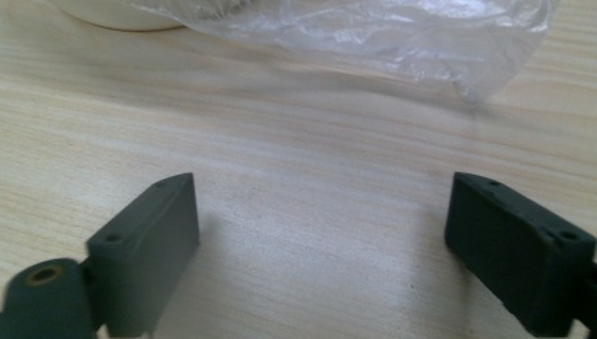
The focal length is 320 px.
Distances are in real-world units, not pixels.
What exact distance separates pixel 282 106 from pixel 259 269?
0.069 m

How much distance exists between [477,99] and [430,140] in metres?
0.032

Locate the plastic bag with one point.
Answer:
(392, 32)

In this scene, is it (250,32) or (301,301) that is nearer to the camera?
(301,301)

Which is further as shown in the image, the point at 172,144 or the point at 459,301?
the point at 172,144

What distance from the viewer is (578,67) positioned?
152 mm

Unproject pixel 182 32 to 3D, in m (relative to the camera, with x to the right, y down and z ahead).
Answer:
(-0.059, -0.070, 0.159)

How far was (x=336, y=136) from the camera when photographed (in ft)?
0.431

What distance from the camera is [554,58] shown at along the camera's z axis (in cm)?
15.5

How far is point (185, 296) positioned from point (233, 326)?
18mm

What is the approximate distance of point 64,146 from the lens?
126 mm

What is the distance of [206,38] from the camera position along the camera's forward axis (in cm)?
15.8

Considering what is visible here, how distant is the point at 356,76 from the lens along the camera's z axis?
0.484ft

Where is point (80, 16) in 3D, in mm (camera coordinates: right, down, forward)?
(-109, -76, 155)

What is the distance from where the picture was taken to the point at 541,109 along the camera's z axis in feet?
0.458

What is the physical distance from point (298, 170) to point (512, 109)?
0.099 metres

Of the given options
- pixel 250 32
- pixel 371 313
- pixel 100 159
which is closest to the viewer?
pixel 371 313

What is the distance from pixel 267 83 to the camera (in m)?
0.144
